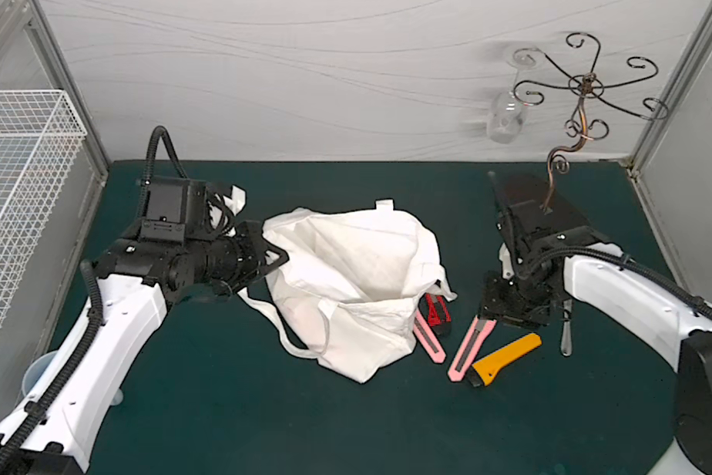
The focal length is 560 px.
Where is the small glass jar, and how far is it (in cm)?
(510, 110), 100.6 cm
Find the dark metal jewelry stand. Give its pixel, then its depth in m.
(582, 82), 0.908 m
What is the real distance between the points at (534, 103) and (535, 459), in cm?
54.0
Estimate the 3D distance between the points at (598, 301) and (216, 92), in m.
0.813
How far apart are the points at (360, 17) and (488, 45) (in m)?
0.246
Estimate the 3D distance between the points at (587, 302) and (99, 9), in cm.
92.6
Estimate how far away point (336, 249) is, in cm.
99.6
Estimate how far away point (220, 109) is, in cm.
115.9
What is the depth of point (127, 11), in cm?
98.0
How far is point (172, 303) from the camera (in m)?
0.588
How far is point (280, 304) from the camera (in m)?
0.976
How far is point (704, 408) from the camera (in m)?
0.467
